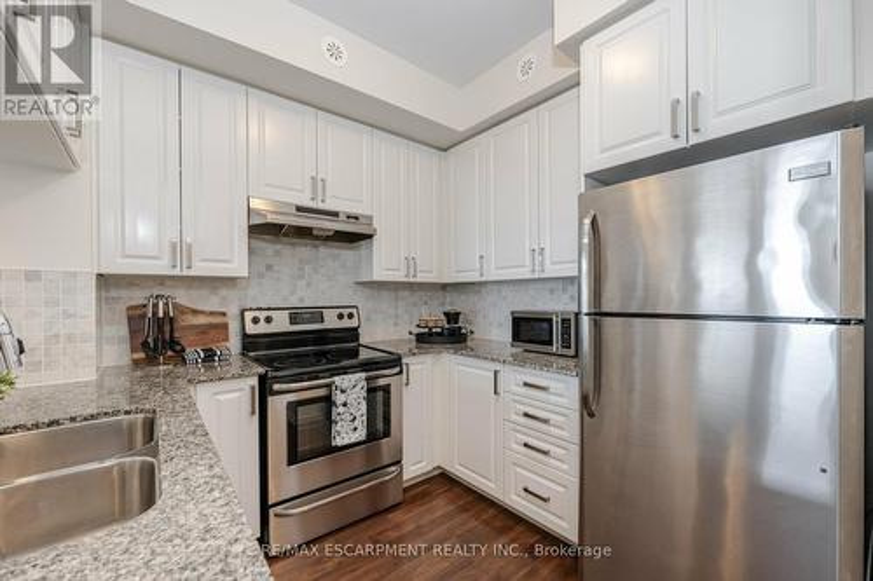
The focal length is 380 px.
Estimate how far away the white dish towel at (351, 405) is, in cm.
196.7
